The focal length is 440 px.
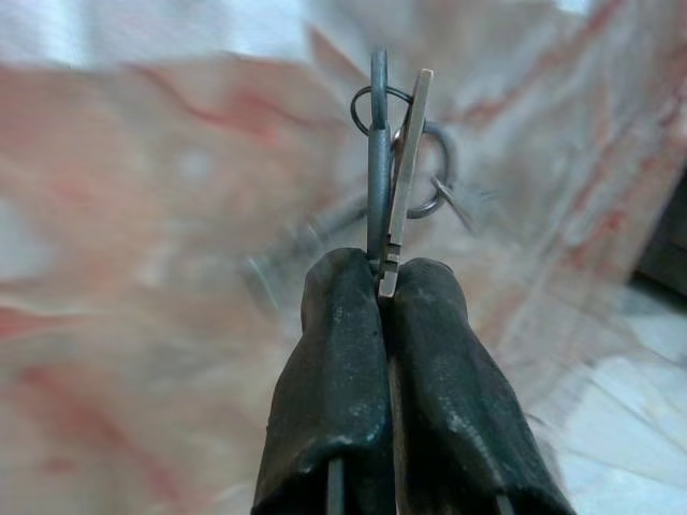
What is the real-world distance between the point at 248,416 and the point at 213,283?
0.107m

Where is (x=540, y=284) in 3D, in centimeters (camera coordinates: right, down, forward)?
(20.8, 3.0, 46.8)

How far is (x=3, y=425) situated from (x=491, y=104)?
287 mm

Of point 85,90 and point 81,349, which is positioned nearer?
point 85,90

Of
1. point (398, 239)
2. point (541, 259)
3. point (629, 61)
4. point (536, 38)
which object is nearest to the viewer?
point (398, 239)

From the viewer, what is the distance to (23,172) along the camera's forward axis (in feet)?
0.440

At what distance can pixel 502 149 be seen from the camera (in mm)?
295

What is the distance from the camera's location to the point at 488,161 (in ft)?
0.954

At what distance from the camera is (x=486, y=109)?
0.262 metres

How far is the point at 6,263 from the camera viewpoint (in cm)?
14.3

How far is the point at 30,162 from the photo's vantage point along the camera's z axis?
0.440 feet

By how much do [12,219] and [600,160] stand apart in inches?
17.64

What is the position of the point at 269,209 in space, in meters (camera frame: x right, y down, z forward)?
(-0.035, -0.021, 0.198)

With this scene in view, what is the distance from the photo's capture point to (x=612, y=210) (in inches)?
19.64

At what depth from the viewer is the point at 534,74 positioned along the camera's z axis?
27.6cm

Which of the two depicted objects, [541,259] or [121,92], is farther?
[541,259]

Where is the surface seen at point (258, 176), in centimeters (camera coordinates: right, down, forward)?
(-3.8, -3.4, 18.7)

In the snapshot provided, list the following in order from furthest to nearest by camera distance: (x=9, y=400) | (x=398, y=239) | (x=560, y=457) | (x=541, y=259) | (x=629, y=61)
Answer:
(x=560, y=457) → (x=541, y=259) → (x=629, y=61) → (x=9, y=400) → (x=398, y=239)

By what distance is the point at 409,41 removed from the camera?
0.202 m

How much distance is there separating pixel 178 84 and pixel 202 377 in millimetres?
142

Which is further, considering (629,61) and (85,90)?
(629,61)

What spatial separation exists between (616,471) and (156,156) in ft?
3.478

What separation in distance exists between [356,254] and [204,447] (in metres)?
0.213
